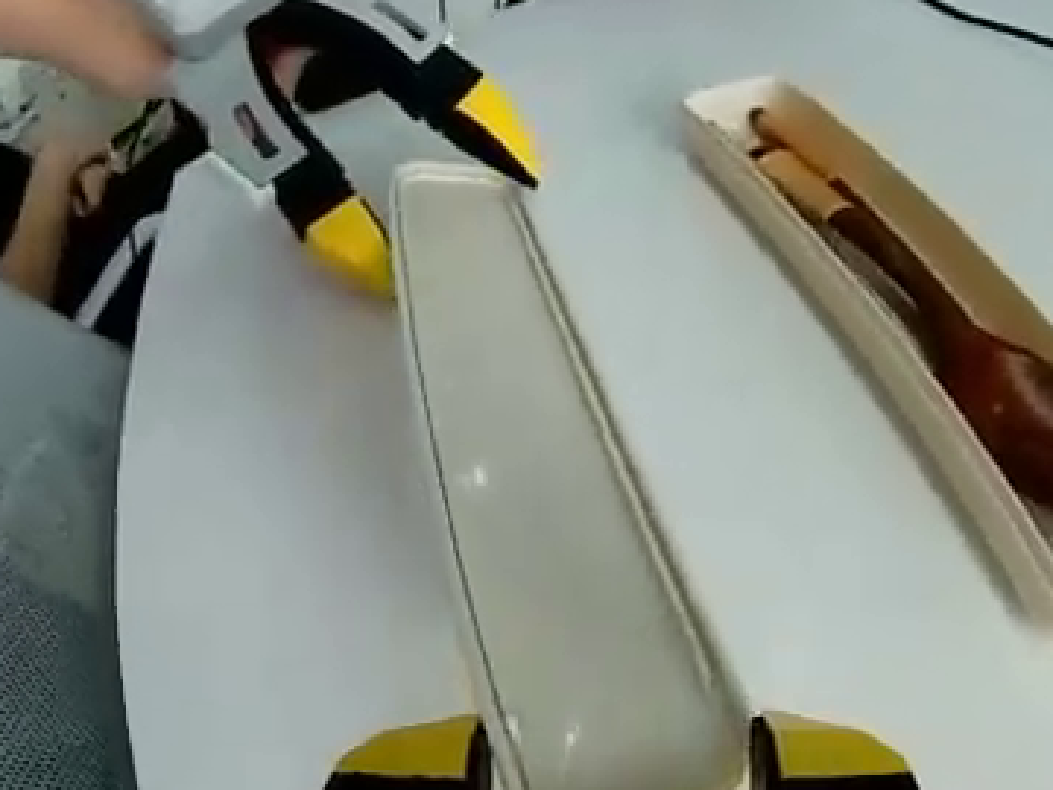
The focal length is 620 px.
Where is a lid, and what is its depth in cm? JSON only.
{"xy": [548, 495], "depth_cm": 16.1}
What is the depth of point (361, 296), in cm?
23.0
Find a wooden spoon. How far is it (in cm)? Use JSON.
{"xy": [1001, 384], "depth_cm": 14.3}
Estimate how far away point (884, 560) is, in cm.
14.6
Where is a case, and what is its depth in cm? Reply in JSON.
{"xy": [928, 320], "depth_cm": 16.9}
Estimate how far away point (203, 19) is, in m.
0.13
